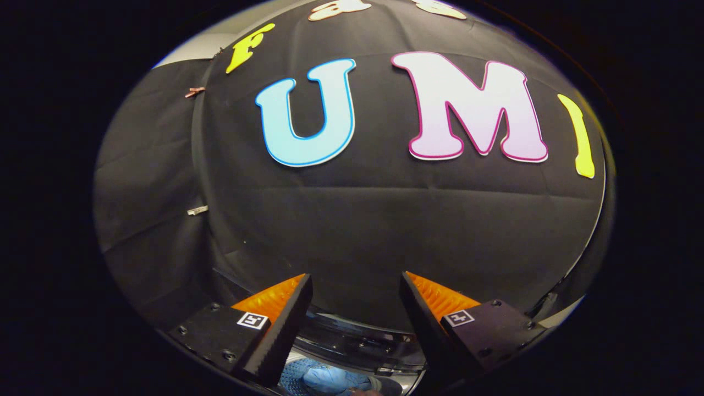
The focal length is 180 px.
Q: Depth of the small square black-and-white marker at pixel (252, 319) from the viewer?
A: 63 mm
Q: How much farther from the camera is the point at (361, 286) than the point at (322, 150)?
A: 128 mm
Q: What's the depth to the point at (358, 237)?
A: 499 mm
Q: Which is further into the scene, the point at (239, 133) or the point at (384, 84)?
A: The point at (239, 133)
Q: hey which is further back, the point at (227, 148) or the point at (349, 187)
A: The point at (227, 148)
Q: How far does the small square black-and-white marker at pixel (252, 319) sit from the point at (322, 150)?
A: 444 mm
